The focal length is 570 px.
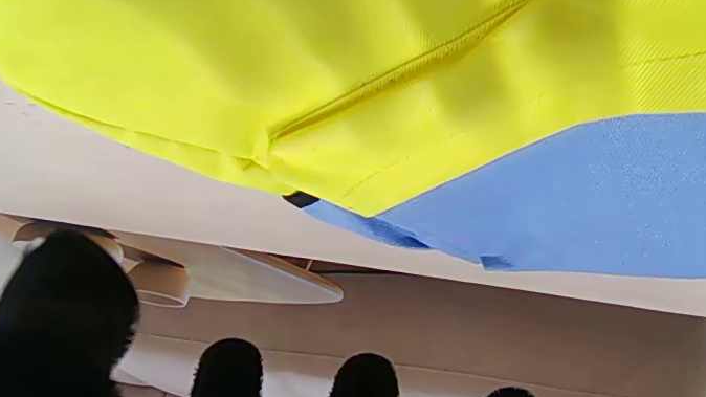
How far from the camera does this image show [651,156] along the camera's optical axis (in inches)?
7.88

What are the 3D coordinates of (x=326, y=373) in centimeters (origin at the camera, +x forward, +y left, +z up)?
(58.2, 2.8, -18.3)

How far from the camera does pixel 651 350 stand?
48.7cm

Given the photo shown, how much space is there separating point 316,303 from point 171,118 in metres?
0.434

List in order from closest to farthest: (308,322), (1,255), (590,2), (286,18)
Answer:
(590,2) → (286,18) → (308,322) → (1,255)

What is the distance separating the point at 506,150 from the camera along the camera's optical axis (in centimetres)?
21.4

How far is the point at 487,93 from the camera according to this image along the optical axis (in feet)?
0.612

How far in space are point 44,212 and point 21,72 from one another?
2.113ft

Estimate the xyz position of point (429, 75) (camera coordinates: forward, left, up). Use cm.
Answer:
(18.6, -2.4, 3.8)

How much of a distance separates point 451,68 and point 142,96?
0.370 ft

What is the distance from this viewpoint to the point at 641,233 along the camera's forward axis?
0.789 ft

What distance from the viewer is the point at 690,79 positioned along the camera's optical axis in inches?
6.10

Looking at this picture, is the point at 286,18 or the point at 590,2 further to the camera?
the point at 286,18

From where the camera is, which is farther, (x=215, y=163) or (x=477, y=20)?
(x=215, y=163)

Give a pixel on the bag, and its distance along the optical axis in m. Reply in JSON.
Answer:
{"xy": [448, 19], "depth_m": 0.173}

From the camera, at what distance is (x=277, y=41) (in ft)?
0.631

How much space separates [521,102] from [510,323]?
395 millimetres

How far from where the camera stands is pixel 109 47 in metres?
0.191
